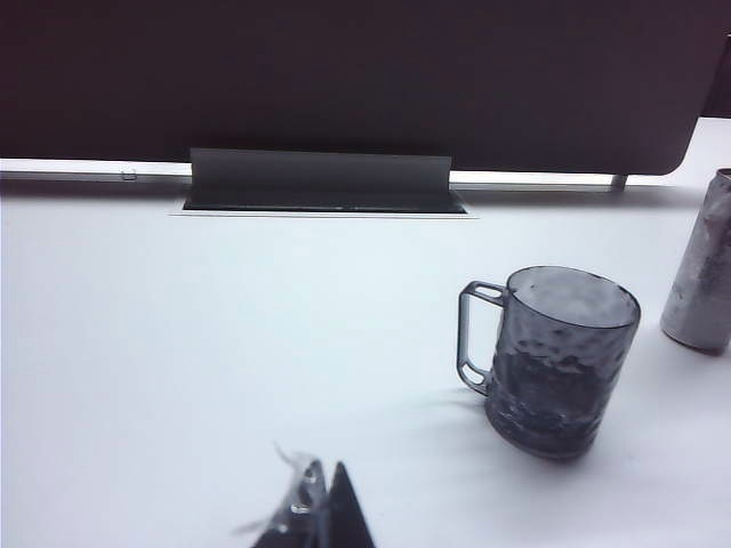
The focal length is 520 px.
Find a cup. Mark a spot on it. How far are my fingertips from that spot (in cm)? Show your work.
Where the fingertips would meet: at (324, 483), depth: about 9.5 cm
Cup: at (567, 330), depth: about 28.3 cm
Ahead = object depth - fingertip depth = 28.3 - 9.5 = 18.8 cm
Right of the fingertips: about 11.4 cm
Down from the fingertips: about -0.8 cm
Straight-line distance = sqrt(ahead^2 + right^2 + down^2) = sqrt(18.8^2 + 11.4^2 + (-0.8)^2) = 22.0 cm
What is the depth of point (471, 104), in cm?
74.3
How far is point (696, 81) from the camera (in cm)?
78.0
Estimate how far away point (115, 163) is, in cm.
72.1
